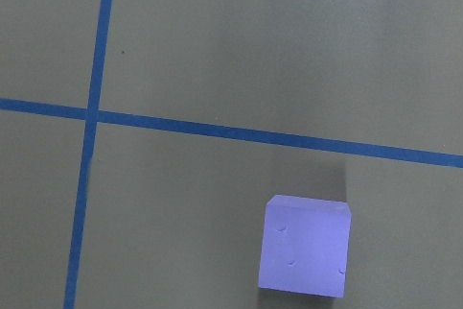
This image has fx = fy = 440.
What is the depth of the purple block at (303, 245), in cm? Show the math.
Physical size ≈ 5.9 cm
Endpoints: (263, 241), (346, 250)
Apparent size = √((346 - 263)² + (250 - 241)²) = 83 px
Depth = focal length · physical size / apparent size = 440 · 5.9 / 83 = 31.3 cm
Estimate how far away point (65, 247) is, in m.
0.39
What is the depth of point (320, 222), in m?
0.31
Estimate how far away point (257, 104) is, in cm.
37.3
